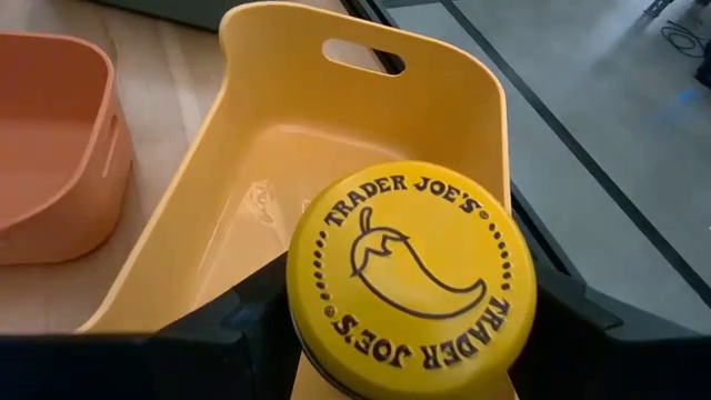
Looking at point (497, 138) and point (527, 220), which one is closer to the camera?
point (497, 138)

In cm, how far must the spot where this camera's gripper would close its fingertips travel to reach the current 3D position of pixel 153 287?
10.6

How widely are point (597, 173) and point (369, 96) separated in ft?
5.266

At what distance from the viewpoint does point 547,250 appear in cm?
21.5

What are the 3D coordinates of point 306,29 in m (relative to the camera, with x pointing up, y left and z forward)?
(0.094, 0.026, 0.197)

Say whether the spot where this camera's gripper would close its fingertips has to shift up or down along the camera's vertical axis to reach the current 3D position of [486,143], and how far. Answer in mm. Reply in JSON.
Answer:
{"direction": "up", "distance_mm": 47}

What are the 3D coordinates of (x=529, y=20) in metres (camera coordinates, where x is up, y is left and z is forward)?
(1.031, -0.999, 2.052)

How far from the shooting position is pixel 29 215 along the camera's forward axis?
5.32 inches

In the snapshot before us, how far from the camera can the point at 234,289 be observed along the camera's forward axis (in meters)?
0.076

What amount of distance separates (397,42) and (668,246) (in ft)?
5.404

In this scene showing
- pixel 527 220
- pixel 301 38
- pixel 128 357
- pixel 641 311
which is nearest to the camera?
pixel 128 357

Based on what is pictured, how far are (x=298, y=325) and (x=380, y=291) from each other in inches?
0.63

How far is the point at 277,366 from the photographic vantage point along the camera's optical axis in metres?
0.075

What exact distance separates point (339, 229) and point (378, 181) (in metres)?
0.014

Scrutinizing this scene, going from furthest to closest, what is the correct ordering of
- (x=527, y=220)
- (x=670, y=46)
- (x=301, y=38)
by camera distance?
(x=670, y=46)
(x=527, y=220)
(x=301, y=38)

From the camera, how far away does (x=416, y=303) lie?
0.211 ft

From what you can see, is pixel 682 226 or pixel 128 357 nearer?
pixel 128 357

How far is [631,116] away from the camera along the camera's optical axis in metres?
1.730

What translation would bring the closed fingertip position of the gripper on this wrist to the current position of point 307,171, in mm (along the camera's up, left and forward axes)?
(37, 41, 123)

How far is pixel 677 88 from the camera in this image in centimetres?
192.4

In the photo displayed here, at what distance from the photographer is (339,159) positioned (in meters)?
0.241

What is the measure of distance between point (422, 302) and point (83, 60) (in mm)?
211

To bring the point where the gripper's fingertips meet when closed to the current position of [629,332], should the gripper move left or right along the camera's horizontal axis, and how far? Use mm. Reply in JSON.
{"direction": "right", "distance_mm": 33}

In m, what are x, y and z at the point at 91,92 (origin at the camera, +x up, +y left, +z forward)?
(0.060, 0.144, 0.197)

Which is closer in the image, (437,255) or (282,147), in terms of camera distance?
(437,255)

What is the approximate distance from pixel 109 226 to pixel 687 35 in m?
3.192

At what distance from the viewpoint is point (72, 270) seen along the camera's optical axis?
18.1 centimetres
